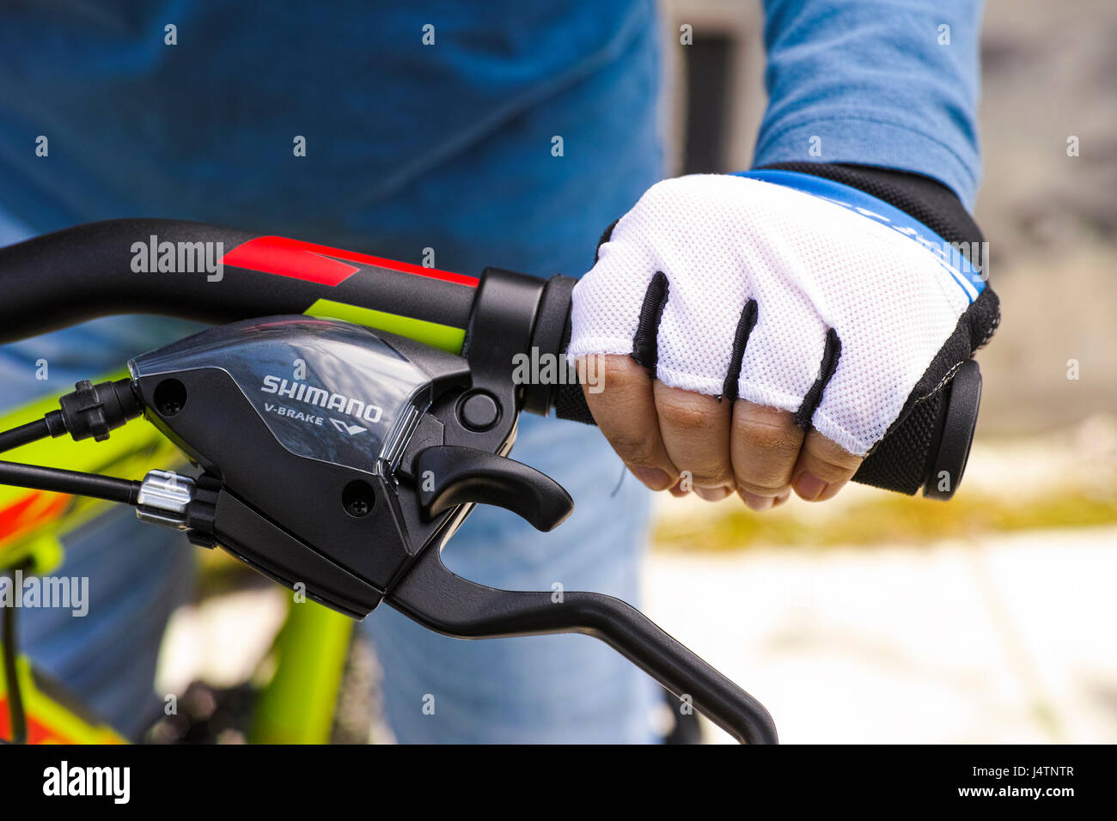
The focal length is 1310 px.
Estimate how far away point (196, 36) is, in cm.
46.7
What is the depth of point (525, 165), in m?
0.54
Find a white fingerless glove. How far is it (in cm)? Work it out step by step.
Position in the image: (785, 298)
Edges: (595, 268), (990, 331)
Size in the image = √((990 − 595)² + (331 − 268)²) = 400 px
Physical size ≈ 10.6 cm
Depth = focal length × physical size / size in the image = 1310 × 10.6 / 400 = 34.7 cm
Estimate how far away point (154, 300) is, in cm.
38.2
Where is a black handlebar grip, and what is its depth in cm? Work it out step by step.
Position in the image: (893, 455)
Edges: (554, 394), (970, 445)
Size in the image = √((970 − 554)² + (445 − 394)²) = 419 px
Physical size ≈ 11.3 cm
Depth = focal length × physical size / size in the image = 1310 × 11.3 / 419 = 35.3 cm
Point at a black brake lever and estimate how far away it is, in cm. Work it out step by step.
Position in the image: (576, 617)
Edges: (405, 576), (773, 724)
Size in the image = √((773 − 405)² + (724 − 576)²) = 397 px
Physical size ≈ 10.0 cm
Depth = focal length × physical size / size in the image = 1310 × 10.0 / 397 = 33.0 cm
